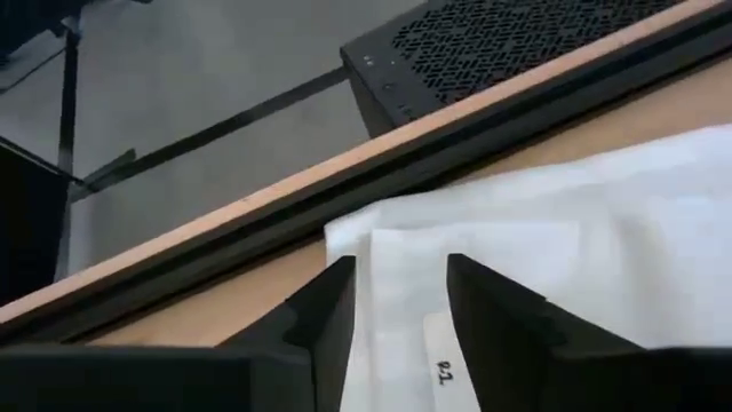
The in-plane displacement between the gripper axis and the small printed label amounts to 2 centimeters right and 6 centimeters down.
